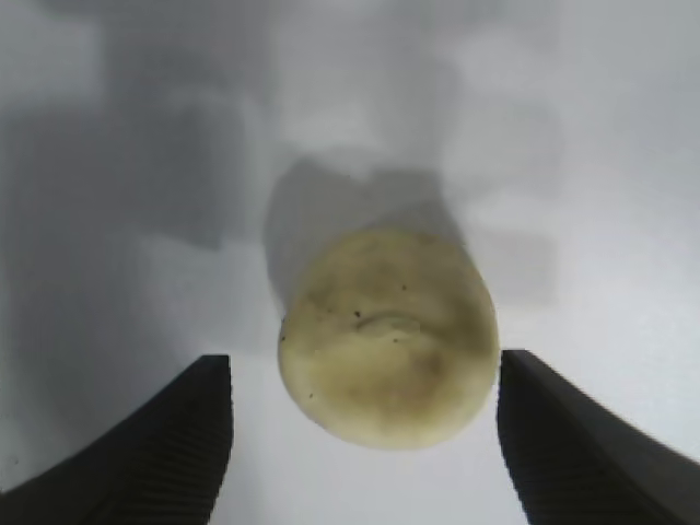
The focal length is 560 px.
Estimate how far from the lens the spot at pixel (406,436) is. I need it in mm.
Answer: 145 mm.
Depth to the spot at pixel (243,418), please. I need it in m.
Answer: 0.202 m.
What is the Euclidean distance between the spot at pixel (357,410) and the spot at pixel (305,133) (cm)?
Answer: 8.8 cm.
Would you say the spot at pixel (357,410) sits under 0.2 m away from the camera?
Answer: Yes.
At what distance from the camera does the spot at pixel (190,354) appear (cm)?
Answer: 20.0 cm.
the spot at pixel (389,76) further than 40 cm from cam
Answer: No.
